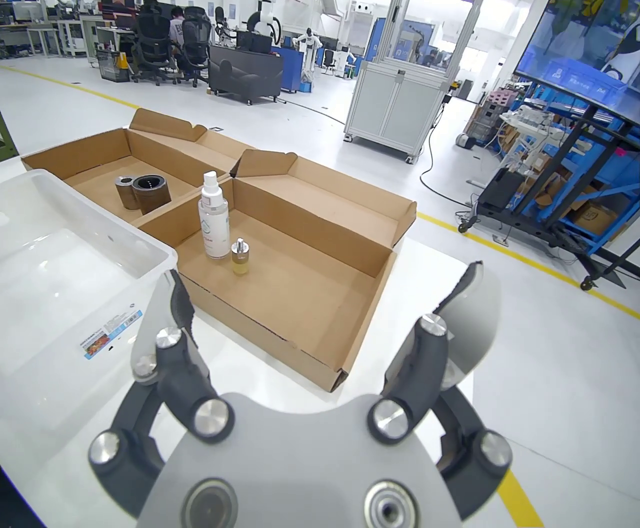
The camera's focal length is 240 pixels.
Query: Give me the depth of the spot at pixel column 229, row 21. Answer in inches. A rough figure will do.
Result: 126 inches.
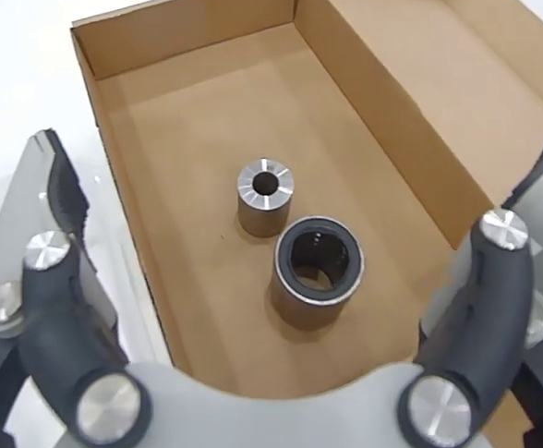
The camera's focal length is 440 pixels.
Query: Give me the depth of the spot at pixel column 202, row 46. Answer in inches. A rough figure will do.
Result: 16 inches.
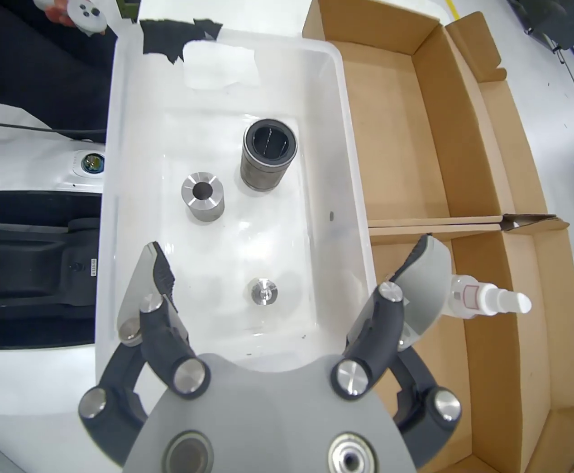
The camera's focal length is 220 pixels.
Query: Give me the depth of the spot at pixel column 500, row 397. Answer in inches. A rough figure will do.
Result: 10 inches.
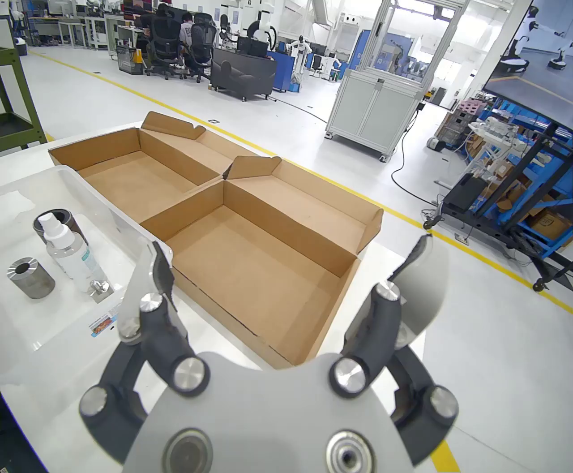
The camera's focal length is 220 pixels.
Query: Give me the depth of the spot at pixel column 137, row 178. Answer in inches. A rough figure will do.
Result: 20 inches.
